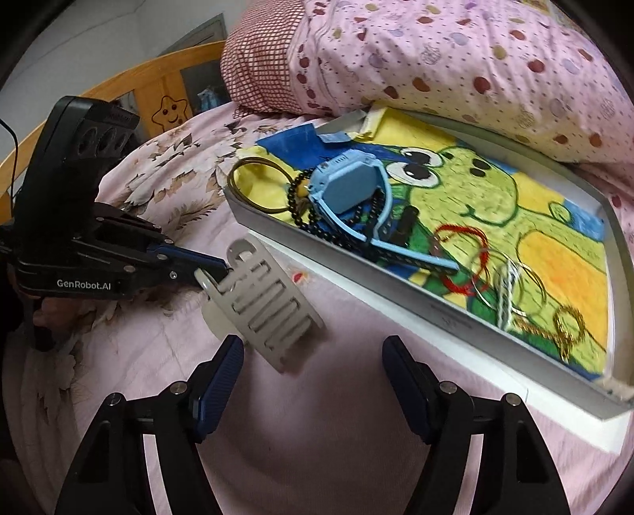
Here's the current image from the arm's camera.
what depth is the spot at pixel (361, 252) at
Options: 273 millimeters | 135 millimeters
135 millimeters
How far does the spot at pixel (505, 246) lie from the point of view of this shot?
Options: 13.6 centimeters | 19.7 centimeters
13.6 centimeters
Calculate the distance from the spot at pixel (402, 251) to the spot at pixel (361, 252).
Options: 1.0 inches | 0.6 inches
1.0 inches
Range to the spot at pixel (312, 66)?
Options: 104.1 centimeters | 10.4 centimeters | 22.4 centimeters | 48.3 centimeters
22.4 centimeters
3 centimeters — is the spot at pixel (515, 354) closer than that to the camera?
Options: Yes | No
No
